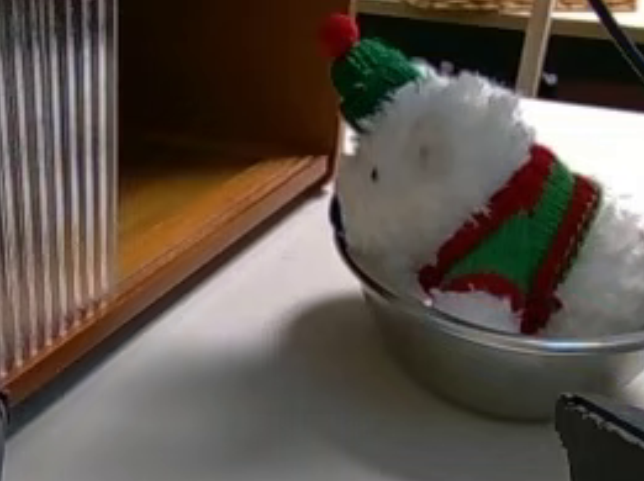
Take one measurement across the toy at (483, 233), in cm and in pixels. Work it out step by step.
Physical span: about 6.3 cm
Opposite edges: (444, 312), (534, 134)
Span in the image = sqrt((534 - 444)^2 + (312 - 134)^2) = 199 px
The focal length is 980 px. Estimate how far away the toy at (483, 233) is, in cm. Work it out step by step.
Distance = focal length * physical span / span in the image = 980 * 6.3 / 199 = 31.0 cm
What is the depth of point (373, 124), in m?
0.324
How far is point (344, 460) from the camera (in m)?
0.286
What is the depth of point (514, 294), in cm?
31.1
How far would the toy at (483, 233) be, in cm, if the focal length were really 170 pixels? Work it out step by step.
Distance = focal length * physical span / span in the image = 170 * 6.3 / 199 = 5.4 cm
